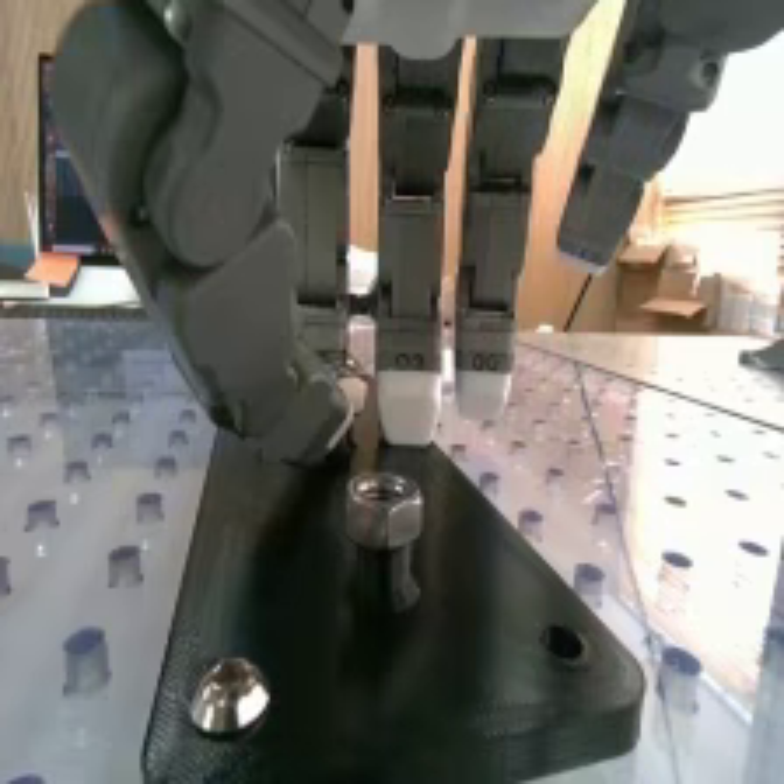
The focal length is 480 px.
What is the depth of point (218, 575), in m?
0.086
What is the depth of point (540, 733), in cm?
6.2
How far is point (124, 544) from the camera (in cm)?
10.9
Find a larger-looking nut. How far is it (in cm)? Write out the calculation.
Pixel: (386, 509)
Edges: (348, 511), (421, 511)
Apparent size = 421 - 348 = 73 px
Physical size ≈ 1.2 cm
Distance = focal length × physical size / apparent size = 480 × 1.2 / 73 = 7.9 cm
